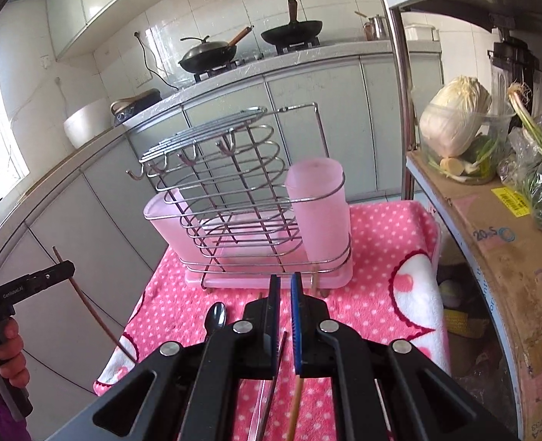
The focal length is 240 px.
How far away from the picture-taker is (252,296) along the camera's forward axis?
1.133 ft

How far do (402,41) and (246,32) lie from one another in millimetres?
773

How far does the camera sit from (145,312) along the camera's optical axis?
37.1 cm

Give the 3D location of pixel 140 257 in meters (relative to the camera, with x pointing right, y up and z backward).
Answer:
(-0.671, -0.186, -1.067)

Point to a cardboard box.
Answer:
(513, 274)

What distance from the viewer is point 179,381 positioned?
58 mm

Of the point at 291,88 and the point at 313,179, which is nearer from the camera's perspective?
the point at 313,179

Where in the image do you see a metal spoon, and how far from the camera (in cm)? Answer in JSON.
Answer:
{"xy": [215, 318], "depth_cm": 31.8}

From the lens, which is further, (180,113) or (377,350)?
(180,113)

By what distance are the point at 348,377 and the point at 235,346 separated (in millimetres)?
36

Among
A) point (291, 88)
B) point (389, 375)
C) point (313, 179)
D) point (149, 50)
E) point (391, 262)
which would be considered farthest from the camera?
point (149, 50)

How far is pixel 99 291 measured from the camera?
0.777 meters

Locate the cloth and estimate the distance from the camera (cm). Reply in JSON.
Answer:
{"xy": [379, 243], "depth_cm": 33.7}

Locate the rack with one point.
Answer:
[229,193]

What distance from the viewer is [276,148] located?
1.023 meters

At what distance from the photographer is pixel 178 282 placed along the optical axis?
0.412m

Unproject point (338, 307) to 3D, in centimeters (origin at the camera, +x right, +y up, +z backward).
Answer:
(8.7, -11.5, -28.8)

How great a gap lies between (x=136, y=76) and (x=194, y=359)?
1.931 meters

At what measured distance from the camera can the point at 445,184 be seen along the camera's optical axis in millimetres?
352

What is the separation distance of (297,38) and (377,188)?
849mm

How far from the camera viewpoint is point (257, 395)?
0.223 meters
